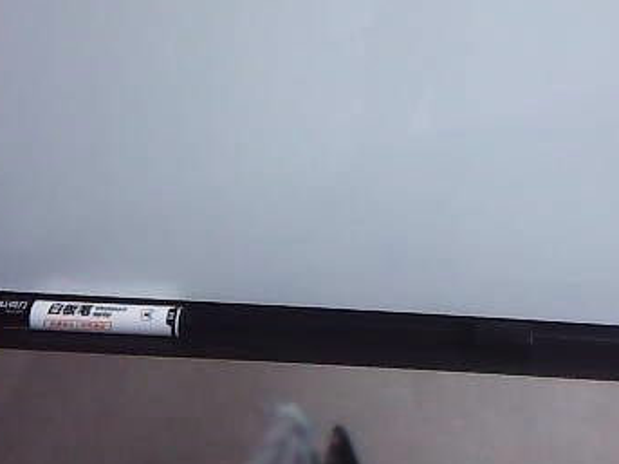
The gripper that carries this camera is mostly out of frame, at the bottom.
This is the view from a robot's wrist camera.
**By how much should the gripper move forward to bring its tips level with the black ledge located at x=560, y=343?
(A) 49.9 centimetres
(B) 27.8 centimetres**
(B) 27.8 centimetres

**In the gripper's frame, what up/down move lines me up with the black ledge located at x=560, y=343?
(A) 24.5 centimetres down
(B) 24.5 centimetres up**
(A) 24.5 centimetres down

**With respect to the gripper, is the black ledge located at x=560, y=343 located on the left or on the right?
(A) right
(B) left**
(A) right

